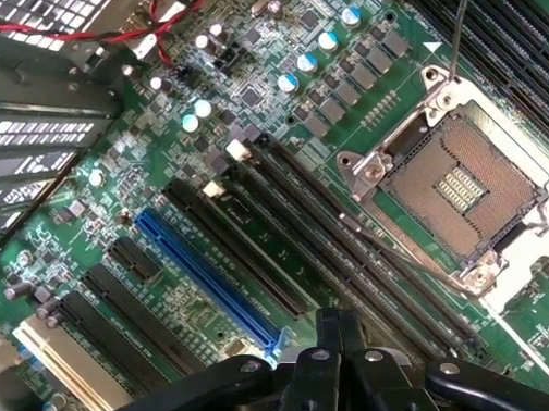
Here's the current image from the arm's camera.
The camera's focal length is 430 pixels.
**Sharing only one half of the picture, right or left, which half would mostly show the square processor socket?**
right

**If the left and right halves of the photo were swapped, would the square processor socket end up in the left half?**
yes

